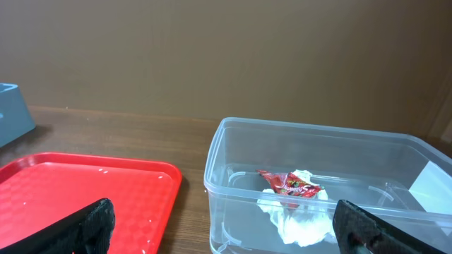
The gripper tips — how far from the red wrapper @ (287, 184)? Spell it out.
ten inches
